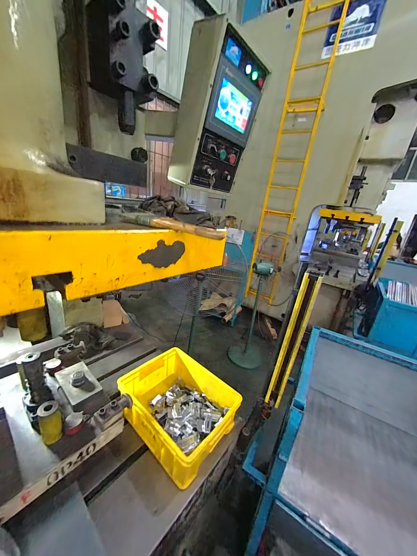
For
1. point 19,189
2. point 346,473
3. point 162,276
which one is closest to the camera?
point 19,189

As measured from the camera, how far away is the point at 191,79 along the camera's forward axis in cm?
57.2

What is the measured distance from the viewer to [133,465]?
585 millimetres

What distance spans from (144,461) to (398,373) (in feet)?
3.974

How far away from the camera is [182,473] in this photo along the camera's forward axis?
54.2cm

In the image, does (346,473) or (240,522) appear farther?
(240,522)

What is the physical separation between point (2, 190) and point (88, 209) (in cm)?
8.9

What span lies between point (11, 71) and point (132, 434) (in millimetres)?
850

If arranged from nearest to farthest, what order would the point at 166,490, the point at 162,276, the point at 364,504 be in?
1. the point at 162,276
2. the point at 166,490
3. the point at 364,504

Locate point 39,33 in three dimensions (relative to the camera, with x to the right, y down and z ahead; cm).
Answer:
(-19.9, -28.7, 24.2)

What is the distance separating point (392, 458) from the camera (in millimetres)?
992

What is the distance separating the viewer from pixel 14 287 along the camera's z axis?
21.8 centimetres

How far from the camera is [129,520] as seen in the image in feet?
1.573

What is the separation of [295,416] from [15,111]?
3.016 feet

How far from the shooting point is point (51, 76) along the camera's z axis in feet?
0.868

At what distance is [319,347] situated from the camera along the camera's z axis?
124.3cm

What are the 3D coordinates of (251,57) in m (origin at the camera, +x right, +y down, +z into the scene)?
(0.125, -0.640, 0.599)

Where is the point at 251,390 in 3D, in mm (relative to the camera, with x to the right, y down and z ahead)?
(522, 1381, 2522)

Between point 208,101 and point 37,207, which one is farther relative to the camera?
point 208,101

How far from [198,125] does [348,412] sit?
1.630 m

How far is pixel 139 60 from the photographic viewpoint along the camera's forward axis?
46.2 centimetres

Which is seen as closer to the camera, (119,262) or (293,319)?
(119,262)

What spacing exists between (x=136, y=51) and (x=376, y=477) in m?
1.679
